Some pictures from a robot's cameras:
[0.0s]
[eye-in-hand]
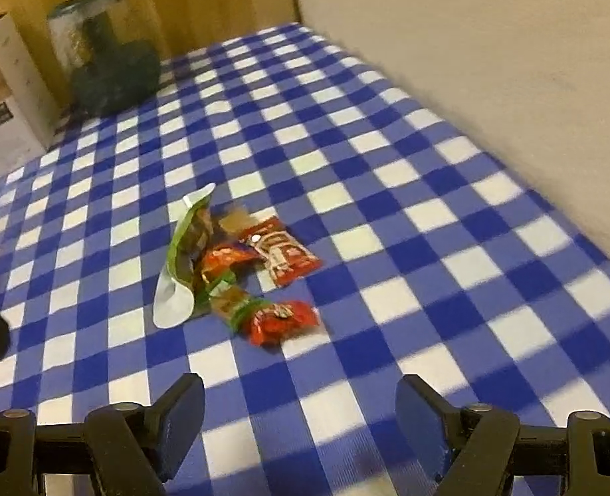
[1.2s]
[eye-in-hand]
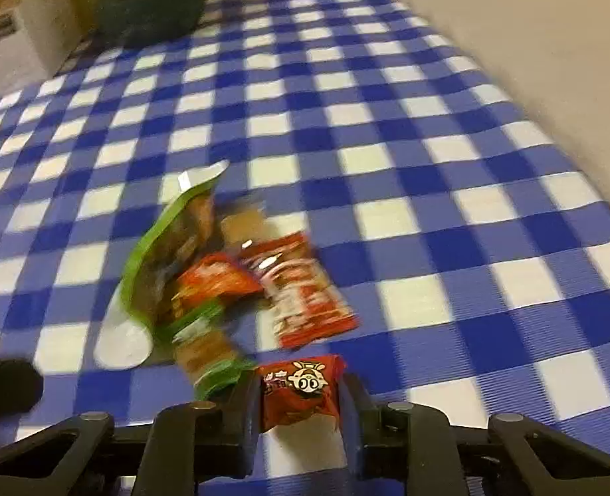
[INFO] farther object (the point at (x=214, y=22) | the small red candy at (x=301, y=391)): the point at (x=214, y=22)
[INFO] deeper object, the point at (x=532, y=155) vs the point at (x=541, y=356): the point at (x=532, y=155)
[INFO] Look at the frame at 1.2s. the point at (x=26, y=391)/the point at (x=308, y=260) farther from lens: the point at (x=308, y=260)
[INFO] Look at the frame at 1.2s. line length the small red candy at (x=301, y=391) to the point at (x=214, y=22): 47.6 cm
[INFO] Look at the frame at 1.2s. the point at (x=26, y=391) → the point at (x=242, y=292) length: 10.1 cm
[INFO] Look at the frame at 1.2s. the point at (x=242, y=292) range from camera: 20.8 cm
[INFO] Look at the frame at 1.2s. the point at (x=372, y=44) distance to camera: 41.6 cm
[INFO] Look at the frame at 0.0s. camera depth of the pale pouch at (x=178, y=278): 29.1 cm
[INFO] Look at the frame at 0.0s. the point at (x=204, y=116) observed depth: 52.0 cm
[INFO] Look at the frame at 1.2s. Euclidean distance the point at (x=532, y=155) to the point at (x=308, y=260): 16.0 cm
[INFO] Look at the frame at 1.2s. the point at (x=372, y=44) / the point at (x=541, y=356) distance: 32.6 cm
